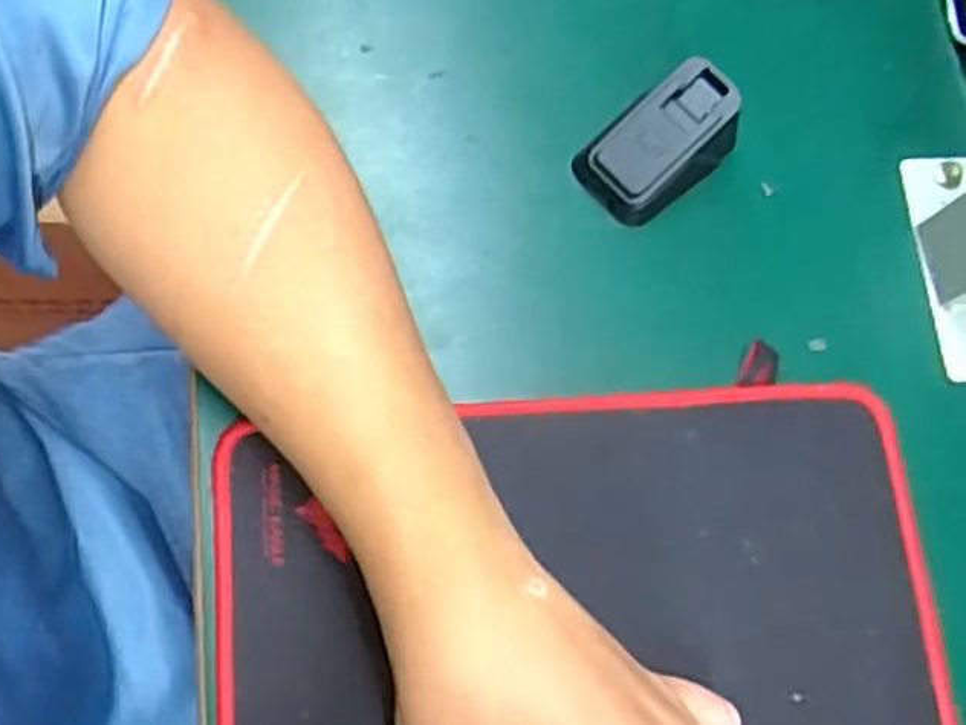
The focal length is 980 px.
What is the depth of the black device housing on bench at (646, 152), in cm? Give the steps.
Endpoints: (596, 200), (733, 83)
Real span ≈ 7.6 cm
Span in pixels = sqrt((733 - 596)^2 + (200 - 83)^2) = 180 px
Depth = focal length * real span / span in pixels = 980 * 7.6 / 180 = 41.4 cm
